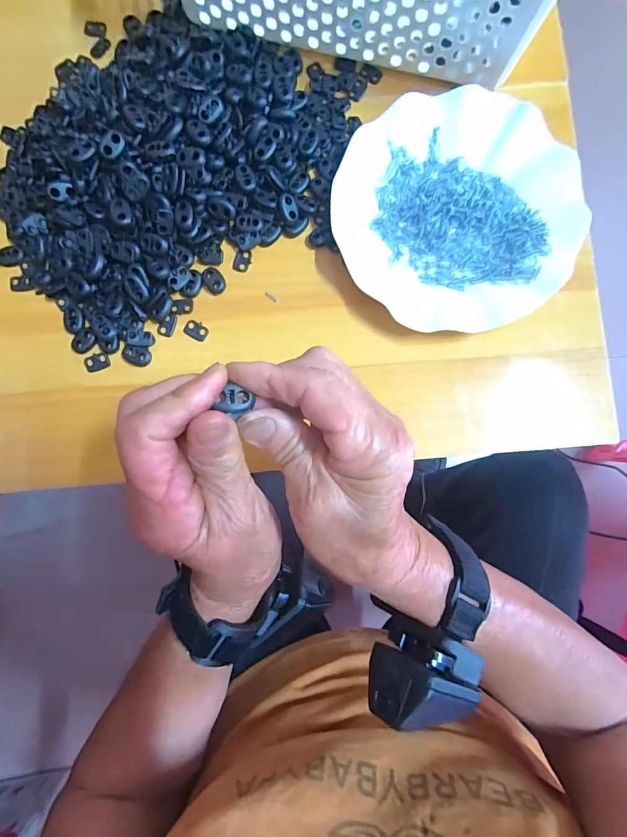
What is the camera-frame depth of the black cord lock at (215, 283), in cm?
31.0
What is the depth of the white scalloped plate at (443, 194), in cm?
30.0
